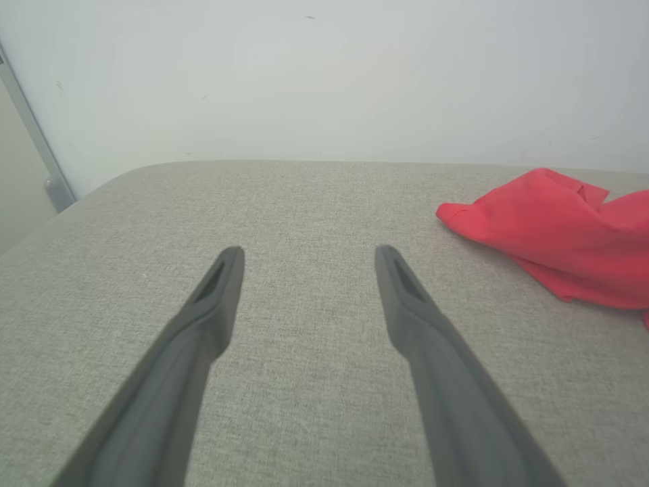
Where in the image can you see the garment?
(593, 237)

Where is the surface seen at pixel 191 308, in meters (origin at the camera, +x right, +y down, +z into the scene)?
(-0.032, 0.016, 0.079)

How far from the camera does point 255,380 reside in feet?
0.633

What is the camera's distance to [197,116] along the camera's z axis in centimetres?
63.4

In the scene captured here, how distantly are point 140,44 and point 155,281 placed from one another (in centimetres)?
52.8

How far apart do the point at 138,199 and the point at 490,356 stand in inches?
15.19

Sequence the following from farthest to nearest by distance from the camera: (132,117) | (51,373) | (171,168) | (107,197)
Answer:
(132,117) > (171,168) > (107,197) > (51,373)

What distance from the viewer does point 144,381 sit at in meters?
0.062

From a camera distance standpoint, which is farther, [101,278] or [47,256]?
[47,256]

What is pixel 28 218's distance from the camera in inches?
27.50

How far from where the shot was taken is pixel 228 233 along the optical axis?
11.98 inches

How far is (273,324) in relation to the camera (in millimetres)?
221

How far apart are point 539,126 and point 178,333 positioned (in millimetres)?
671

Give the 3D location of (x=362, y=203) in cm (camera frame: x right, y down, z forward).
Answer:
(3.7, -4.1, 33.8)

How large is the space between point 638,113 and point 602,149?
0.074 metres

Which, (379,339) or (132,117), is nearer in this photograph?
(379,339)

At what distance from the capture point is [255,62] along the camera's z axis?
55.9 centimetres

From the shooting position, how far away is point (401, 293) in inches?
3.38
